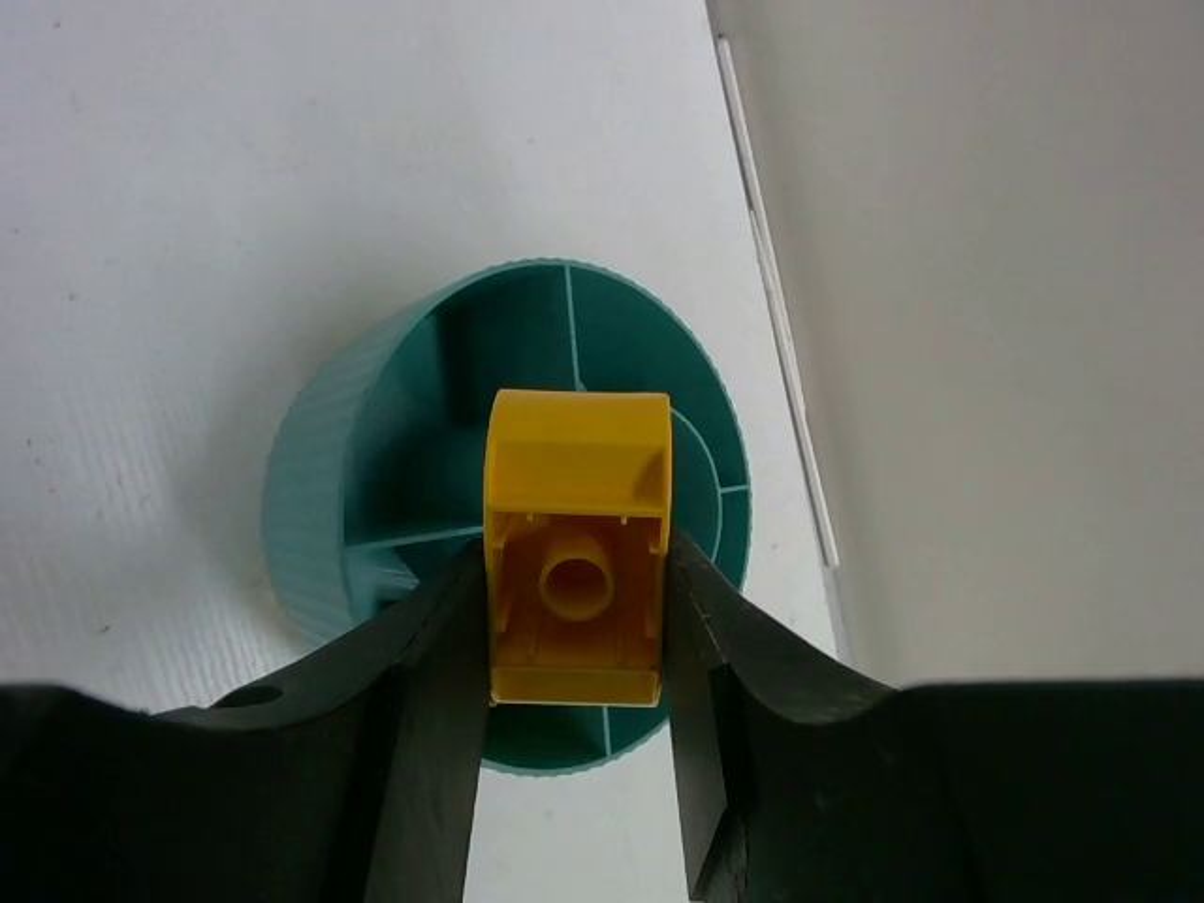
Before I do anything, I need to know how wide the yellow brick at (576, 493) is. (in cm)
3.1 centimeters
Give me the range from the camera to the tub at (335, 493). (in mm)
171 millimeters
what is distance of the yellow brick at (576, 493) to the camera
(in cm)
12.8 centimeters
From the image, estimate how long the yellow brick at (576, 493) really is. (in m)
0.055 meters
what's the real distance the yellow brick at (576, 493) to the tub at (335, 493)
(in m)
0.072 meters
